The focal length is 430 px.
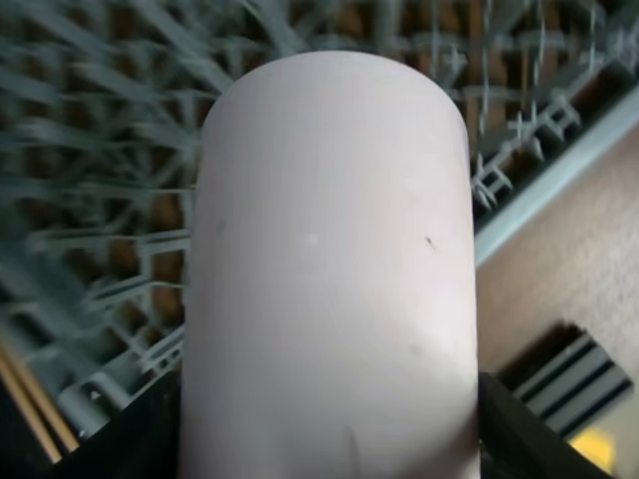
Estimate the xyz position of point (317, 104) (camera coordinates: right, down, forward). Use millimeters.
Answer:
(0, -25, 80)

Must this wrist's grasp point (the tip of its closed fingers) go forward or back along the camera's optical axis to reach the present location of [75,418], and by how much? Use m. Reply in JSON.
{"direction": "forward", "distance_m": 0.175}

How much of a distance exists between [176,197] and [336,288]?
303 mm

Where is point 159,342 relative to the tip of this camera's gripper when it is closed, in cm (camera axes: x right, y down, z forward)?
(-13.2, 5.1, 26.2)

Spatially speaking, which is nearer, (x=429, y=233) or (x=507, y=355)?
(x=429, y=233)

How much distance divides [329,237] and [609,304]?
1.162 feet

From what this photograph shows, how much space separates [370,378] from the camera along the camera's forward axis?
69 millimetres

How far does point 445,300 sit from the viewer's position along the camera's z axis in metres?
0.079

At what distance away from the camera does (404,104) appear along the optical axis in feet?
0.277

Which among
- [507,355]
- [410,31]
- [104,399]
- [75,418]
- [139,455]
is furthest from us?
[507,355]

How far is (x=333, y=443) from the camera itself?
0.220ft

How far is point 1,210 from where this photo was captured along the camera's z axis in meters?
0.347

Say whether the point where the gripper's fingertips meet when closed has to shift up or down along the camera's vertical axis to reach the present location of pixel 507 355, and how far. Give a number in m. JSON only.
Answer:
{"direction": "down", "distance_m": 0.059}

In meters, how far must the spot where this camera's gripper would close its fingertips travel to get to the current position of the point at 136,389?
0.288

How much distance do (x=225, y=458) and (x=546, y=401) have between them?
33.3 cm

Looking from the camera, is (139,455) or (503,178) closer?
(139,455)

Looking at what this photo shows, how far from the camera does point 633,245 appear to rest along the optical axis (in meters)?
0.336

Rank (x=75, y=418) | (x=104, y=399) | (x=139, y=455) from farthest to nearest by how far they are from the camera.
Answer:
(x=104, y=399) → (x=75, y=418) → (x=139, y=455)

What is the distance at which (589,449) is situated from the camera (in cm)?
34.7

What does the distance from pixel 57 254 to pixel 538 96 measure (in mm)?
396

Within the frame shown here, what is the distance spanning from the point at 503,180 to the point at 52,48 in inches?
14.54

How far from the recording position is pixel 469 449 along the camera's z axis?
80 millimetres

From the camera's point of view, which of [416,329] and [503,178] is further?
[503,178]

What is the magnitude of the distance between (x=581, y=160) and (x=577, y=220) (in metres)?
0.052

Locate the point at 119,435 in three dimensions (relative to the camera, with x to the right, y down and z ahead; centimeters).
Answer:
(-3.1, 3.1, 6.7)

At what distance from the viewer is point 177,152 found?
1.115 feet

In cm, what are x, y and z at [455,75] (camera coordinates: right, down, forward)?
(10.1, -12.1, 31.8)
